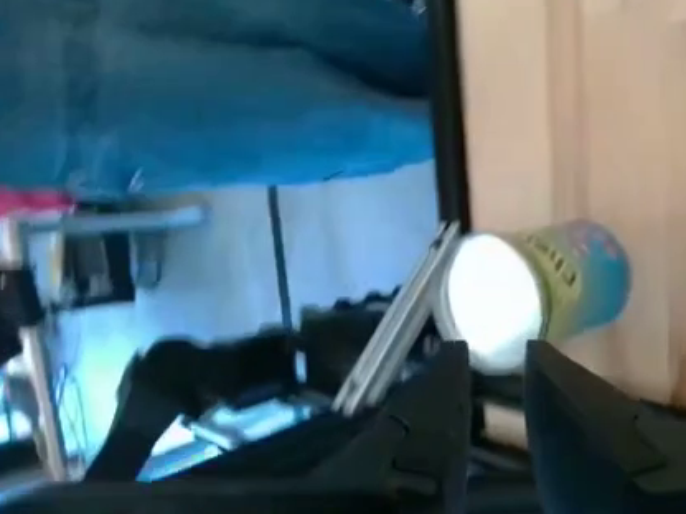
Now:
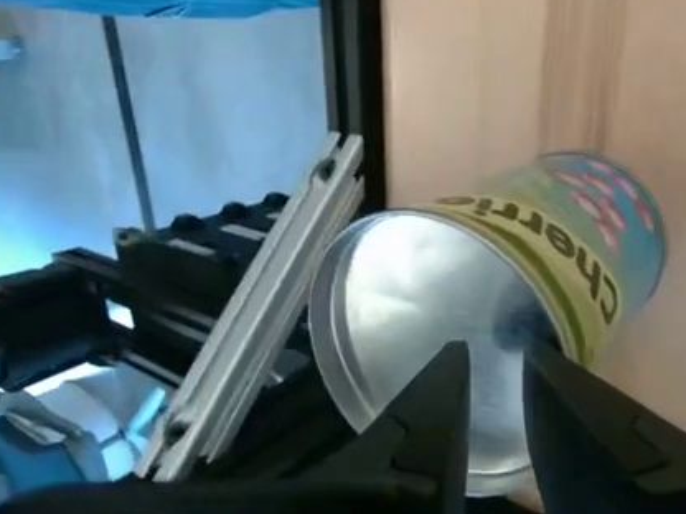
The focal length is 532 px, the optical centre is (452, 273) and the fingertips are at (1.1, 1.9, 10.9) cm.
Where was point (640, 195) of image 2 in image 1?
[608, 237]
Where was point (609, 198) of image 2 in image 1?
[583, 238]
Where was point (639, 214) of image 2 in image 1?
[599, 242]
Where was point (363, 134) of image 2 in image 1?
[460, 219]
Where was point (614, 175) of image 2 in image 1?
[591, 228]
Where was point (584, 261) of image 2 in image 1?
[560, 264]
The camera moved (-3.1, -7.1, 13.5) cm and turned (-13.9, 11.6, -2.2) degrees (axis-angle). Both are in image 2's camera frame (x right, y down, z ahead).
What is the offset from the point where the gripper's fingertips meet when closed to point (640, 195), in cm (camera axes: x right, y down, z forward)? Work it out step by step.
In image 1: (608, 237)
Lens distortion: small
With the camera's turn undone = (608, 237) rotated by (13.9, -11.6, 2.2) degrees = (504, 110)
Parallax in x = 504 - 640 = -136 px
Pixels from centre = 504 - 452 = 52 px
Depth = (focal length * move right - pixels from centre * move ahead) / parallax = (532 * (-3.1) - 52 * 13.5) / (-136) = (-1649.2 - 702) / (-136) = -2351.2 / (-136) = 17.3 cm
Right of the camera = (x - centre x) * depth / focal length = (640 - 452) * 17.3 / 532 = 6.1 cm
Down from the camera = (y - centre y) * depth / focal length = (195 - 273) * 17.3 / 532 = -2.5 cm
From the fingertips = (right, down, depth) - fingertips = (6.1, -2.5, 17.3) - (1.1, 1.9, 10.9) = (5.0, -4.4, 6.4) cm
Would closing now pinch that exact spot? no
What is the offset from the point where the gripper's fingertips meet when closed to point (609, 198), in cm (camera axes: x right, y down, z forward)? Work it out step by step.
In image 1: (583, 238)
Lens distortion: small
With the camera's turn undone = (583, 238) rotated by (13.9, -11.6, 2.2) degrees = (479, 109)
Parallax in x = 479 - 609 = -130 px
Pixels from centre = 479 - 452 = 27 px
Depth = (focal length * move right - pixels from centre * move ahead) / parallax = (532 * (-3.1) - 27 * 13.5) / (-130) = (-1649.2 - 364.5) / (-130) = -2013.7 / (-130) = 15.5 cm
Right of the camera = (x - centre x) * depth / focal length = (609 - 452) * 15.5 / 532 = 4.6 cm
Down from the camera = (y - centre y) * depth / focal length = (198 - 273) * 15.5 / 532 = -2.2 cm
From the fingertips = (right, down, depth) - fingertips = (4.6, -2.2, 15.5) - (1.1, 1.9, 10.9) = (3.5, -4.1, 4.6) cm
Would closing now pinch that exact spot? no
